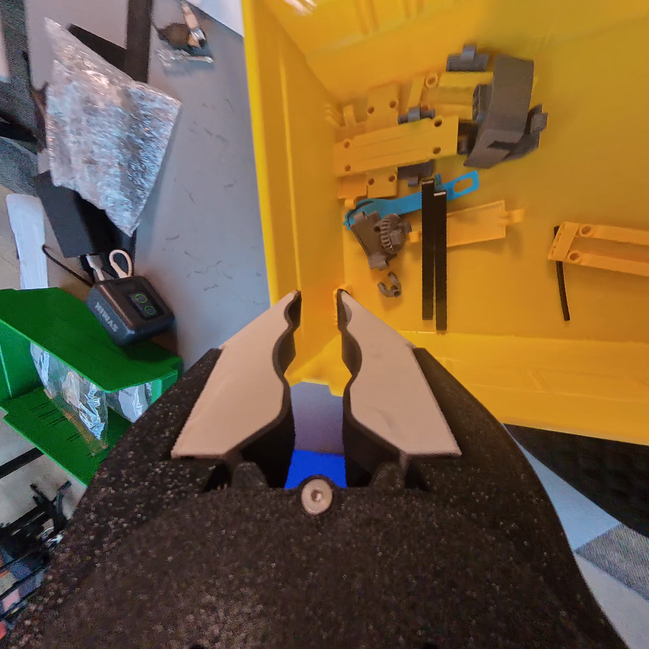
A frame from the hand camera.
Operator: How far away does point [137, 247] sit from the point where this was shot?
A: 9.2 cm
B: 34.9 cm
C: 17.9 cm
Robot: B
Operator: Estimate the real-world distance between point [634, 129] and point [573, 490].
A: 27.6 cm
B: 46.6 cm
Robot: A
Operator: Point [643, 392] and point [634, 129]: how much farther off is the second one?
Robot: 2.5 cm.
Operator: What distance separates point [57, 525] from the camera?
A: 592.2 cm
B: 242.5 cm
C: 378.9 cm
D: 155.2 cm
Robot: B
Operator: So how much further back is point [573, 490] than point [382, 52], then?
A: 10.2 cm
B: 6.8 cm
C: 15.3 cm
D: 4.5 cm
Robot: B
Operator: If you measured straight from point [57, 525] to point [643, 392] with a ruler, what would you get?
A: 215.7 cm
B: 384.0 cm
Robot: B
